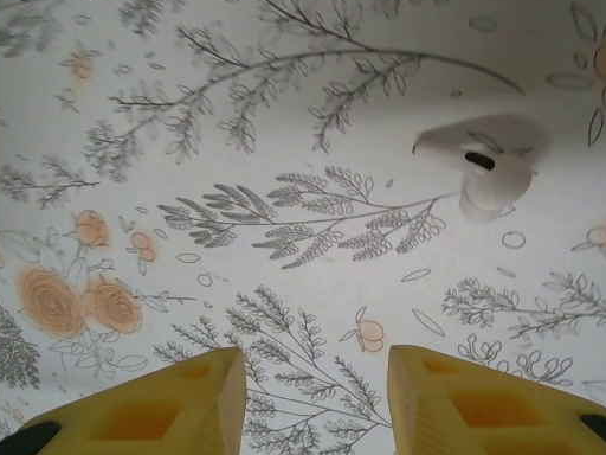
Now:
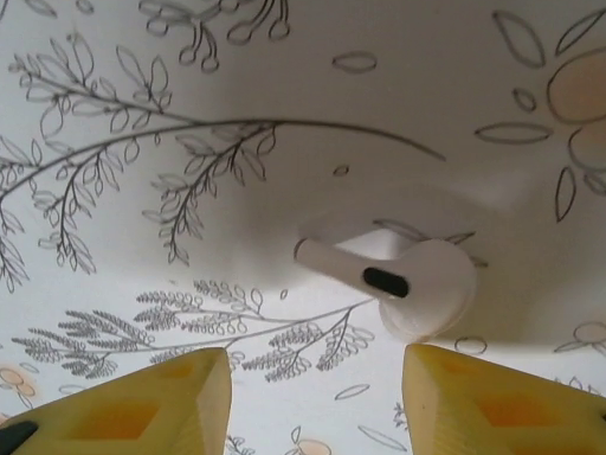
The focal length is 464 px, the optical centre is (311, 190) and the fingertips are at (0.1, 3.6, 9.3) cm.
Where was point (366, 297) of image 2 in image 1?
[448, 192]
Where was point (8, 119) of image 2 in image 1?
[239, 30]
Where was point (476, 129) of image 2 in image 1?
[547, 76]
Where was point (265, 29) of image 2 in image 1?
out of view
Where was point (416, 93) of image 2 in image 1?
[515, 48]
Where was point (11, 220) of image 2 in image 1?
[205, 105]
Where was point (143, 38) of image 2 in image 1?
out of view
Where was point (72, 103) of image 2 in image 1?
[290, 25]
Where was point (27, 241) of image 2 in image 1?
[211, 122]
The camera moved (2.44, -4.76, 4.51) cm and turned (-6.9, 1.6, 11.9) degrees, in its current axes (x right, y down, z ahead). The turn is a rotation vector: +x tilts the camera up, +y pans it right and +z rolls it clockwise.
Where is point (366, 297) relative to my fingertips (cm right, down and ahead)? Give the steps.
Match in image 1: (448, 192)
Lens distortion: small
Corrected for the turn = (448, 192) rotated by (6.9, -1.6, -11.9) degrees = (427, 109)
Disparity in y = 109 - 297 = -188 px
Pixels from centre = 109 - 190 = -81 px
Depth = (focal length * move down - pixels from centre * move ahead) / disparity = (464 * (-4.76) - (-81) * 4.51) / (-188) = (-2208.64 - (-365.31)) / (-188) = -1843.33 / (-188) = 9.8 cm
Right of the camera = (x - centre x) * depth / focal length = (366 - 311) * 9.8 / 464 = 1.2 cm
Down from the camera = (y - centre y) * depth / focal length = (297 - 190) * 9.8 / 464 = 2.3 cm
Offset = (right, down, depth) - fingertips = (1.2, 2.3, 9.8) - (0.1, 3.6, 9.3) = (1.1, -1.3, 0.5) cm
Between the fingers? maybe
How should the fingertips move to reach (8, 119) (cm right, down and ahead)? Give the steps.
Match in image 1: (239, 30)
Lens distortion: small
Corrected for the turn = (239, 30) rotated by (6.9, -1.6, -11.9) degrees = (183, -15)
Disparity in x = 183 - 8 = 175 px
Pixels from centre = 183 - 311 = -128 px
Depth = (focal length * move right - pixels from centre * move ahead) / disparity = (464 * 2.44 - (-128) * 4.51) / 175 = (1132.16 - (-577.28)) / 175 = 1709.44 / 175 = 9.8 cm
Right of the camera = (x - centre x) * depth / focal length = (8 - 311) * 9.8 / 464 = -6.4 cm
Down from the camera = (y - centre y) * depth / focal length = (119 - 190) * 9.8 / 464 = -1.5 cm
Offset = (right, down, depth) - fingertips = (-6.4, -1.5, 9.8) - (0.1, 3.6, 9.3) = (-6.5, -5.1, 0.5) cm
Between the fingers? no
